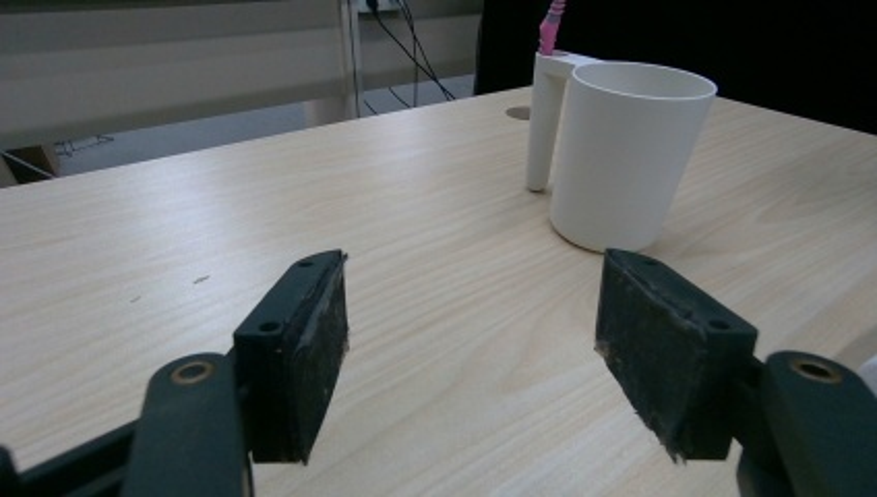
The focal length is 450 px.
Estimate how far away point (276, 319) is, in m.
0.072
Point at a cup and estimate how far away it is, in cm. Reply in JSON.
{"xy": [633, 110], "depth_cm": 22.3}
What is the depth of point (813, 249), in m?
0.285
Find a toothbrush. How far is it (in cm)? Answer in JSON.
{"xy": [549, 25], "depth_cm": 28.4}
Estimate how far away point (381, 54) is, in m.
1.699
